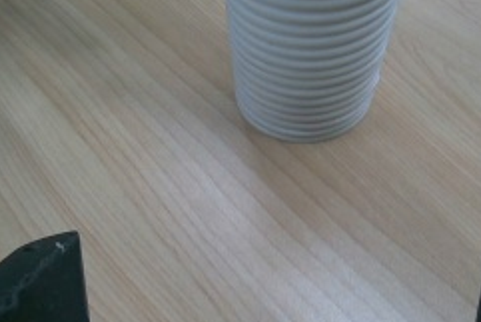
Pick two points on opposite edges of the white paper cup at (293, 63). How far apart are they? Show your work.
Physical span ~ 6.5 cm
Opposite edges: (232, 63), (380, 63)
Span in pixels = 380 - 232 = 148 px
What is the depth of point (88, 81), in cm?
24.8
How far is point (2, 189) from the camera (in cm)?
21.6
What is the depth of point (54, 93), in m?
0.246
